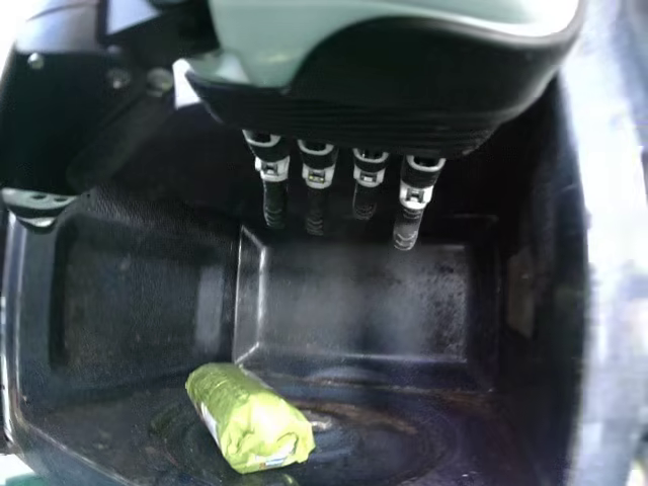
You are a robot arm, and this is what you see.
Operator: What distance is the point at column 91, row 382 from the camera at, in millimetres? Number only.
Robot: 224
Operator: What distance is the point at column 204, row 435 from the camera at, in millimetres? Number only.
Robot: 208
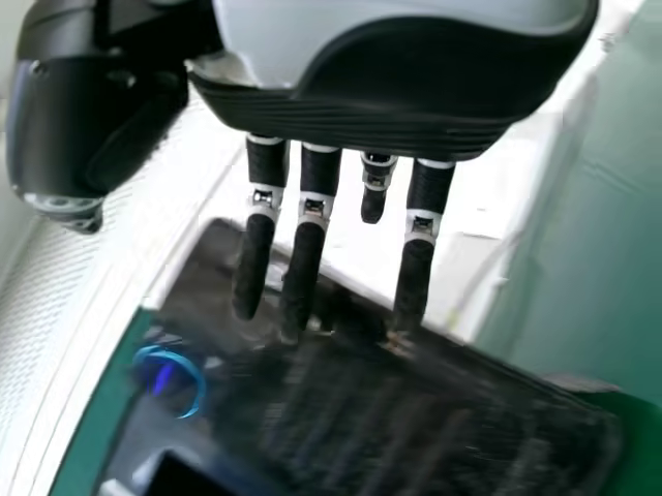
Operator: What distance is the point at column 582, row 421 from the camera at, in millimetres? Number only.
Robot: 141
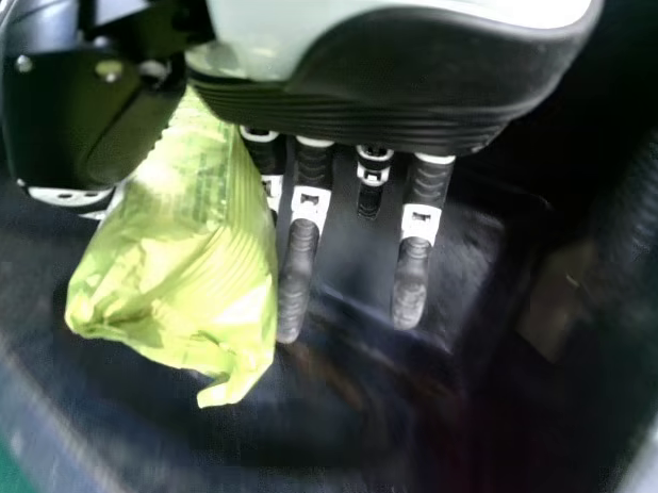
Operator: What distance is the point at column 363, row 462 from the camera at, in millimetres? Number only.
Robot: 161
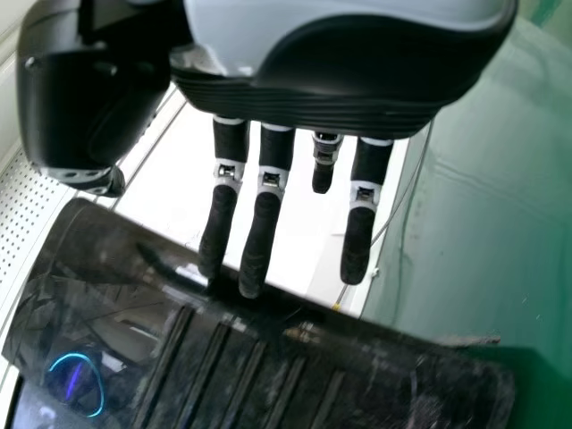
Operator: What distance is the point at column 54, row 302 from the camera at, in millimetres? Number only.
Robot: 126
